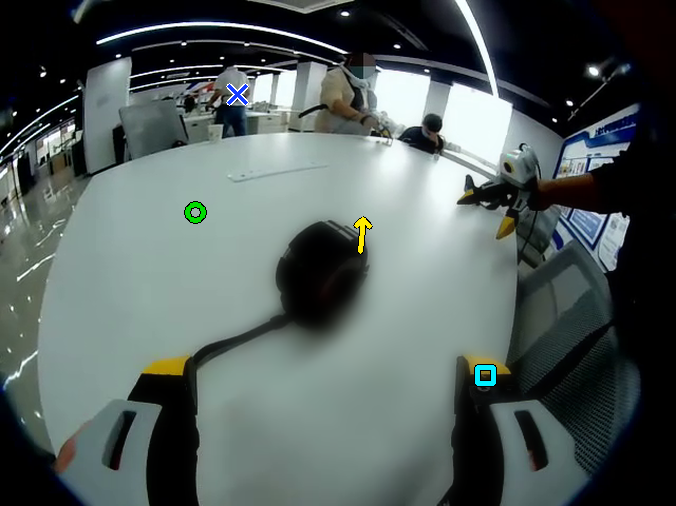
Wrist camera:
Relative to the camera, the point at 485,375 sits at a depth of 7.4 centimeters.
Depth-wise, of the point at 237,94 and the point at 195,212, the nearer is the point at 195,212.
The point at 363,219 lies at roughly 40.1 centimeters from the camera.
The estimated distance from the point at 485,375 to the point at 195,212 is 42.9 centimeters.
